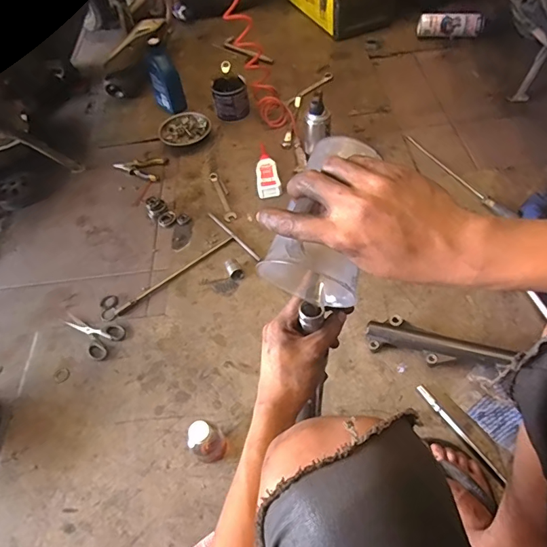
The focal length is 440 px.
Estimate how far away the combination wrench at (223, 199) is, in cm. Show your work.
Edges: (210, 173), (232, 221)
True span parallel to the image plane: about 13.6 cm
Span in pixels = sqrt((232 - 210)^2 + (221 - 173)^2) = 53 px
Depth = focal length * true span / span in pixels = 440 * 13.6 / 53 = 112.9 cm
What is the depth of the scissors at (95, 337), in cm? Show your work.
Edges: (68, 315), (108, 352)
True span parallel to the image plane: about 11.3 cm
Span in pixels = sqrt((108 - 68)^2 + (352 - 315)^2) = 54 px
Depth = focal length * true span / span in pixels = 440 * 11.3 / 54 = 92.1 cm
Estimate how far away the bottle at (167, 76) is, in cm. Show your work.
Edges: (153, 37), (174, 114)
True span parallel to the image plane: about 24.5 cm
Span in pixels = sqrt((174 - 153)^2 + (114 - 37)^2) = 80 px
Depth = focal length * true span / span in pixels = 440 * 24.5 / 80 = 134.8 cm
